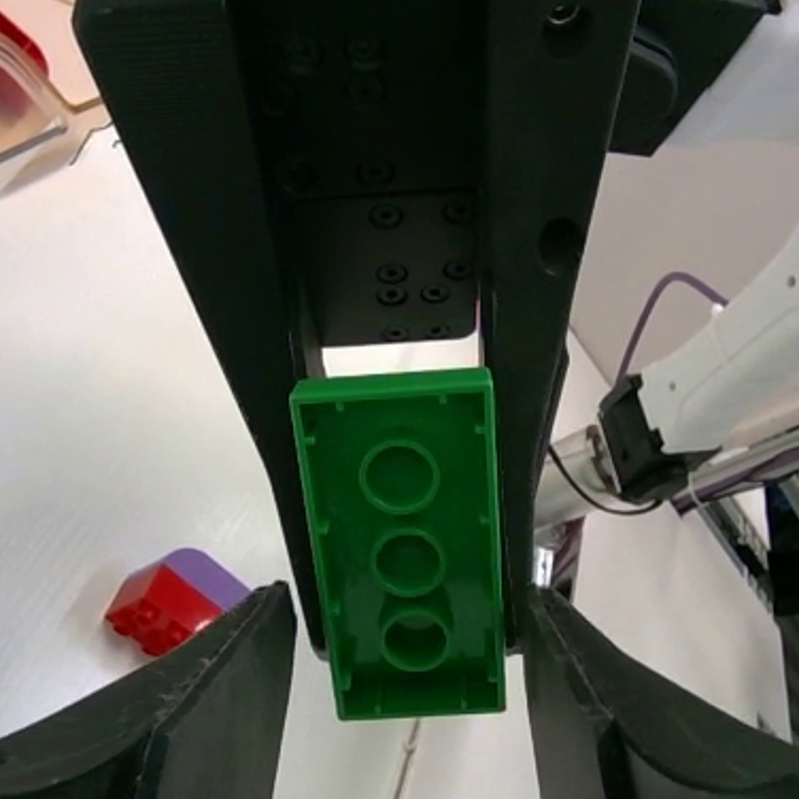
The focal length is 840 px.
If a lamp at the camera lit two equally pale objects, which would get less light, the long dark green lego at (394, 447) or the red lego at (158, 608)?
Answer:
The red lego
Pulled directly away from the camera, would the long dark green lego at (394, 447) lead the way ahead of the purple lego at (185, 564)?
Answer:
No
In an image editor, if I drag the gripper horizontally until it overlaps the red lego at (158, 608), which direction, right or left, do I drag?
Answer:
Left
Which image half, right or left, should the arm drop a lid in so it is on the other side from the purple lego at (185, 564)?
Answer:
Right
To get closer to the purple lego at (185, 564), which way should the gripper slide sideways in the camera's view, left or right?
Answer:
Left
